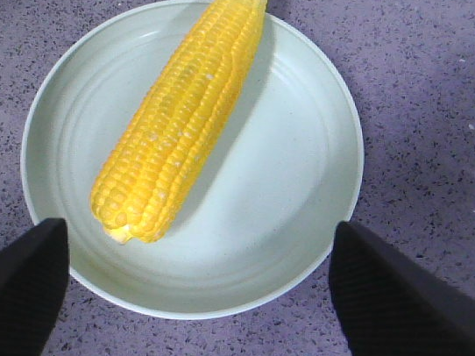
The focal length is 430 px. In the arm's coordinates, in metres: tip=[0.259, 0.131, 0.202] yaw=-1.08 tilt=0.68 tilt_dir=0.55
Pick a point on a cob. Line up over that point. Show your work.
Cob: pixel (145, 179)
Spot straight below the gripper: (206, 264)
Error right in the image ≈ -0.031 m
Error up in the image ≈ 0.040 m
Image right, in the arm's axes = (cos(yaw), sin(yaw)) = (cos(-1.08), sin(-1.08)) = (0.471, -0.882)
Image up, in the arm's axes = (-sin(yaw), cos(yaw)) = (0.882, 0.471)
Move = error right × image right + error up × image up = -0.031 × (0.471, -0.882) + 0.040 × (0.882, 0.471) = (0.021, 0.046) m
New position = tip + move = (0.259, 0.131) + (0.021, 0.046) = (0.280, 0.177) m
Length of the move = √(0.021² + 0.046²) = 0.051 m
Lined up already (within 0.02 m)? 0.051 ≥ 0.02, so no
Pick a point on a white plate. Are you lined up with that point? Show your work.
White plate: pixel (251, 231)
Spot straight below the gripper: (206, 264)
Error right in the image ≈ 0.025 m
Error up in the image ≈ 0.019 m
Image right, in the arm's axes = (cos(yaw), sin(yaw)) = (cos(-1.08), sin(-1.08)) = (0.471, -0.882)
Image up, in the arm's axes = (-sin(yaw), cos(yaw)) = (0.882, 0.471)
Move = error right × image right + error up × image up = 0.025 × (0.471, -0.882) + 0.019 × (0.882, 0.471) = (0.029, -0.013) m
New position = tip + move = (0.259, 0.131) + (0.029, -0.013) = (0.288, 0.118) m
Length of the move = √(0.029² + (-0.013)²) = 0.032 m
Lined up (within 0.02 m)? 0.032 ≥ 0.02, so no
